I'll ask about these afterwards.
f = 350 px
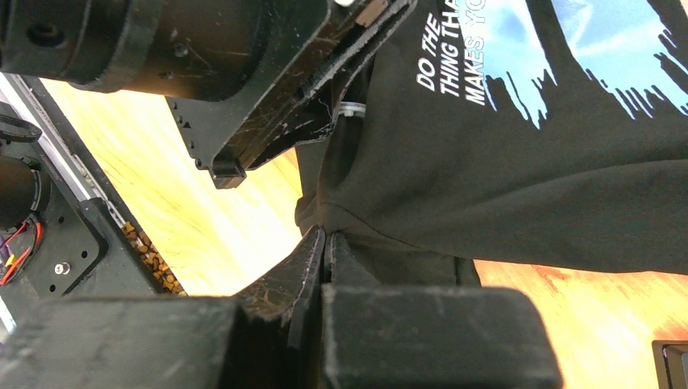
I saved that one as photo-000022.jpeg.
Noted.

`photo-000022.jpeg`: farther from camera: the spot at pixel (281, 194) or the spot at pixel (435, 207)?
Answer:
The spot at pixel (281, 194).
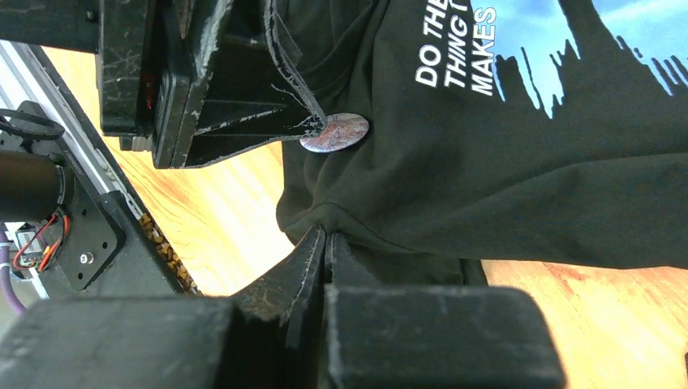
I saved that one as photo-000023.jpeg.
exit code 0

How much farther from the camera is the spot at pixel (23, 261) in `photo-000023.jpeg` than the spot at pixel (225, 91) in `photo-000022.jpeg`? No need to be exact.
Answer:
0.22m.
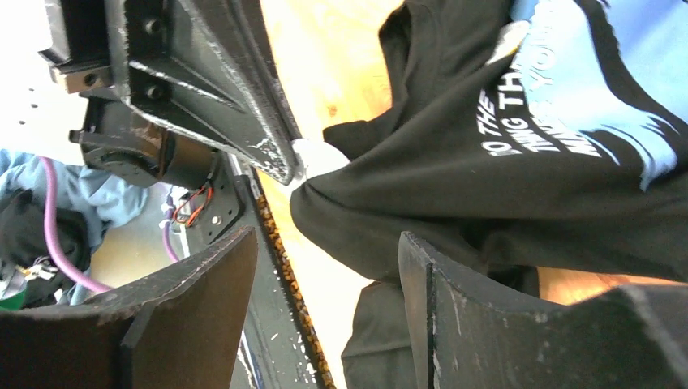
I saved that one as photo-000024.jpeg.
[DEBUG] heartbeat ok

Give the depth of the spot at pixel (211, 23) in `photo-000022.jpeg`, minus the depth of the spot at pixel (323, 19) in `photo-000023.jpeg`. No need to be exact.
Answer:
-0.15m.
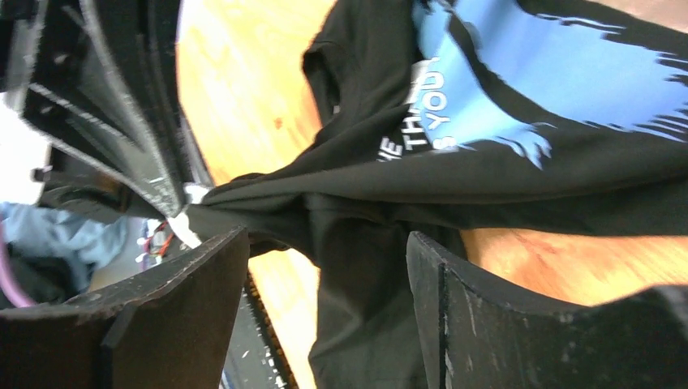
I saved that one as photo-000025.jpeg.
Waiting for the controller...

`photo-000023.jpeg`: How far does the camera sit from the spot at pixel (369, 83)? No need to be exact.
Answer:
0.21m.
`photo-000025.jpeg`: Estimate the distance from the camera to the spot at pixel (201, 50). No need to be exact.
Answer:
0.52m.
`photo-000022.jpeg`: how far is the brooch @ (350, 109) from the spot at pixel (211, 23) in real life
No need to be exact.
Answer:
0.12m.
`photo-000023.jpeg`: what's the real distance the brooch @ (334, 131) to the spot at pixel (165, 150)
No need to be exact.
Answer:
0.10m.
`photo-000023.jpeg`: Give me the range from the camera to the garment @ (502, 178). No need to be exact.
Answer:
0.18m.
